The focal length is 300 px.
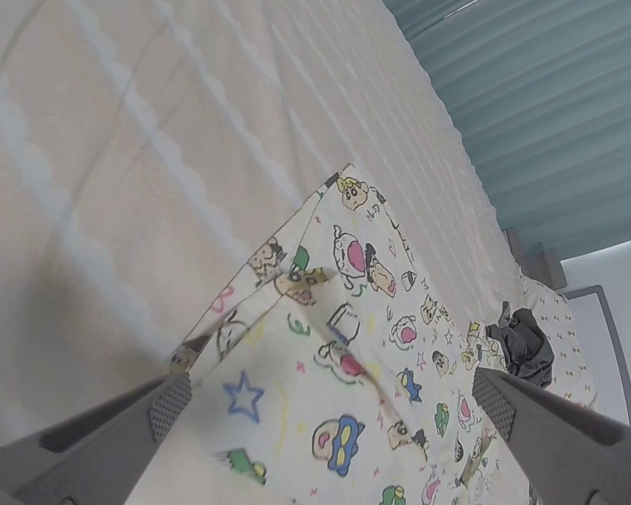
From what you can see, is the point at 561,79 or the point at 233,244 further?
the point at 561,79

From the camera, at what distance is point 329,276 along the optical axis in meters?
0.255

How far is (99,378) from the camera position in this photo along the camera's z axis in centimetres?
11.9

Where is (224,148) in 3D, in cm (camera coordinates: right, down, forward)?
(-6.9, -7.8, 21.5)

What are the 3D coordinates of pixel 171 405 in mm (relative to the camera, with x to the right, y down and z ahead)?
(-46, 49, 86)

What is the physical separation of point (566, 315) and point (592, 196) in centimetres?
69.2

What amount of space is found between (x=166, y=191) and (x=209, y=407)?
0.407 ft

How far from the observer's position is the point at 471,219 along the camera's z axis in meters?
0.804

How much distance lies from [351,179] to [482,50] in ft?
4.268

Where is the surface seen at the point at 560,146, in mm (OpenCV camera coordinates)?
(1250, -520, 1202)

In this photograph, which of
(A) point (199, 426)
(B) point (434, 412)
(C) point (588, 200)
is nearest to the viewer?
(A) point (199, 426)

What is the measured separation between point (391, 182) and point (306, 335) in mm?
301

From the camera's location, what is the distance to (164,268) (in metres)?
0.160

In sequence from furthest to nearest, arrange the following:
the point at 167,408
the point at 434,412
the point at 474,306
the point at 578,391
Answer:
the point at 578,391
the point at 474,306
the point at 434,412
the point at 167,408

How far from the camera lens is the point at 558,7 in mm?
789

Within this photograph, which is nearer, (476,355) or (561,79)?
(476,355)

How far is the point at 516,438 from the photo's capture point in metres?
0.066

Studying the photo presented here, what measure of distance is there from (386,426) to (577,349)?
5.252ft

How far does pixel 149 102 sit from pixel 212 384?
6.98 inches

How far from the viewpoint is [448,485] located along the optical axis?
30.1 cm

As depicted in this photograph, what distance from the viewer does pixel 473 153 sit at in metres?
1.416

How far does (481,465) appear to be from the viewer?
0.404 meters

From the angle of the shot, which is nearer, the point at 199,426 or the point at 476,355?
the point at 199,426
